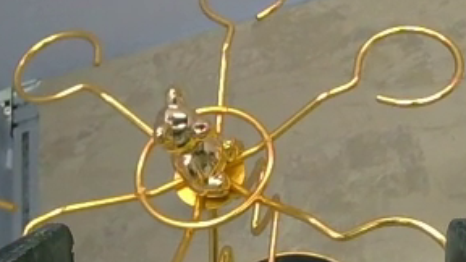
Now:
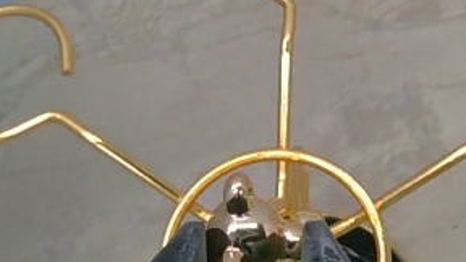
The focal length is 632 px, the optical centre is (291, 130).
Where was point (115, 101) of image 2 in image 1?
hidden
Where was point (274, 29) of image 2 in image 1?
[302, 85]
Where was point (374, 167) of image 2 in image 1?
[369, 183]
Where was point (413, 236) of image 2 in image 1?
[395, 235]
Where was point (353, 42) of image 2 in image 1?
[362, 95]
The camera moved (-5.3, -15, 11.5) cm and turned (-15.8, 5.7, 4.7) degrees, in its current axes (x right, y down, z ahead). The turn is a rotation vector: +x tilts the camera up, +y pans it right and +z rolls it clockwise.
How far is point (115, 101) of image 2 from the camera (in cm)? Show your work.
Same point in image 1: hidden, so can't triangulate
Depth ≈ 53.3 cm
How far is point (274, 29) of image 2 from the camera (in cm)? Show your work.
Same point in image 1: (302, 85)
Lens distortion: small
Without the rotation = (302, 85) rotated by (15.8, -5.7, -4.7) degrees = (226, -97)
Shift in y = -97 − 29 = -126 px
Pixels from centre = -97 − 130 = -227 px
Depth = (focal length × move down − pixels from centre × move ahead) ÷ shift = (632 × (-15) − (-227) × 11.5) ÷ (-126) = (-9480 − (-2610.5)) ÷ (-126) = -6869.5 ÷ (-126) = 54.5 cm
